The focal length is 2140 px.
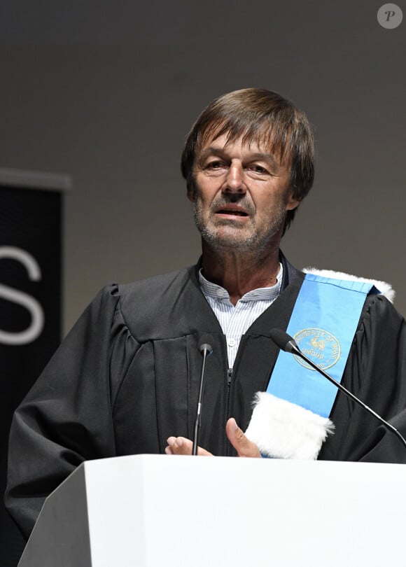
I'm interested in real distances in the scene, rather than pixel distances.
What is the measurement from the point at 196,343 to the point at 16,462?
778 millimetres

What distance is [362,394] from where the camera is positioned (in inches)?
218

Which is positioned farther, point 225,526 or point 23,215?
point 23,215

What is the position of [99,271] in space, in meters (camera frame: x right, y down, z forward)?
(-0.44, -0.05, 9.05)

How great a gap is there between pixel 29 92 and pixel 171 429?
3871 mm

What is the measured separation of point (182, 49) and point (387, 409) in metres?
4.08

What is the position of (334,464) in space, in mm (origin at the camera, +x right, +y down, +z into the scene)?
(219, 300, 3537)

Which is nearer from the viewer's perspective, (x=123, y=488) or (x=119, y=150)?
(x=123, y=488)

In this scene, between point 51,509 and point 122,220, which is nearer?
point 51,509

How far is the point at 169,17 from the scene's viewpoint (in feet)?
29.8

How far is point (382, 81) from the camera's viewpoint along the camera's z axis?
9453mm

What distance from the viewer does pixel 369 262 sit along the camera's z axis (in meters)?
9.37

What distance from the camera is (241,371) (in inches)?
221

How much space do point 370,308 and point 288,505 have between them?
2.52 meters

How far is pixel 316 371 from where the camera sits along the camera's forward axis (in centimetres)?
584

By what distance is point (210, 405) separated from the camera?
18.1 feet

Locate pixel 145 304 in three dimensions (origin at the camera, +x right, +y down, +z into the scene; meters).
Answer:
(-0.16, 0.06, 6.00)

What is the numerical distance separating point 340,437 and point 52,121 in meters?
3.92

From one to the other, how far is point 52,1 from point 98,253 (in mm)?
1081

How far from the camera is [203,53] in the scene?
9.31m

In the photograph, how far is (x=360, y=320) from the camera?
19.3 feet

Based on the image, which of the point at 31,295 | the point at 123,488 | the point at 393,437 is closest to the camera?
the point at 123,488

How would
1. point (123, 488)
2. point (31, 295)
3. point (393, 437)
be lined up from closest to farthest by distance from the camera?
point (123, 488) → point (393, 437) → point (31, 295)
